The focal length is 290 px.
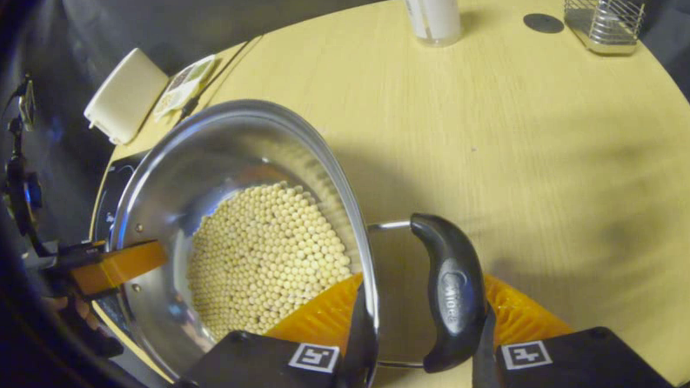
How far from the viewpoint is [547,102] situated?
19.4 cm

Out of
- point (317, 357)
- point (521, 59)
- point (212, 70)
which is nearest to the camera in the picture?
point (317, 357)

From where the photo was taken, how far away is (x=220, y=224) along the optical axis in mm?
259

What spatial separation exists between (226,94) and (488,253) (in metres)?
0.469

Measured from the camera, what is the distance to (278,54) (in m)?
0.422

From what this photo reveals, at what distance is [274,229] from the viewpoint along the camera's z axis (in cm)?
23.1

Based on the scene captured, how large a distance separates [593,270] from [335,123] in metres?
0.286

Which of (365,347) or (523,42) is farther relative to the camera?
(523,42)

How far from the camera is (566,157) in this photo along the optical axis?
0.171 metres

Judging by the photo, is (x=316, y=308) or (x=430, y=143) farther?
(x=430, y=143)

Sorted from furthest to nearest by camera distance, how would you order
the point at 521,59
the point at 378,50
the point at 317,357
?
the point at 378,50
the point at 521,59
the point at 317,357

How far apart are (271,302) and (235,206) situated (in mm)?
107

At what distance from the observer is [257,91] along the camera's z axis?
390 millimetres

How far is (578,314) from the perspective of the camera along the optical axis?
0.129 m

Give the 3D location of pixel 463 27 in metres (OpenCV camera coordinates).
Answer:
(0.141, -0.244, 0.276)

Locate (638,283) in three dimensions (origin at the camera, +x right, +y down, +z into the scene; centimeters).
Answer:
(20.3, 9.0, 10.9)

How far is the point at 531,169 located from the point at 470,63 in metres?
0.157

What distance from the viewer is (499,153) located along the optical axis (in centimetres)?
20.0

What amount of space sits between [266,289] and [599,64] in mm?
414

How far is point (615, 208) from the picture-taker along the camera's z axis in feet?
0.453

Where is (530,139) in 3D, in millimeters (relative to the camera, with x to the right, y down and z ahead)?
(153, -49, 191)

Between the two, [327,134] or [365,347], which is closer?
[365,347]

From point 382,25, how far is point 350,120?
0.209 metres
